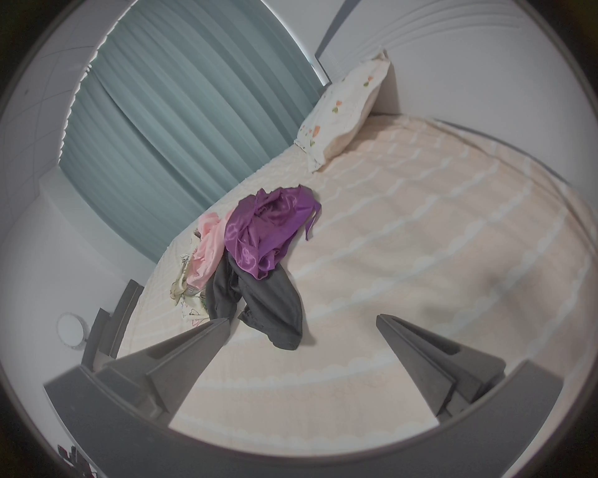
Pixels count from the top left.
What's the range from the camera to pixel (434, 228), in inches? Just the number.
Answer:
7.0
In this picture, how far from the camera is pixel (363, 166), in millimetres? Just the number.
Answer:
365
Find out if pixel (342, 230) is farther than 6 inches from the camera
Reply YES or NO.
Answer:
YES.
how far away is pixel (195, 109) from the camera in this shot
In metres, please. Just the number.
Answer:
0.997
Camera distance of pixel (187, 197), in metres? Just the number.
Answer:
1.552
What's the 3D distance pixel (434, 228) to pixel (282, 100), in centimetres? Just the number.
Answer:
148.5
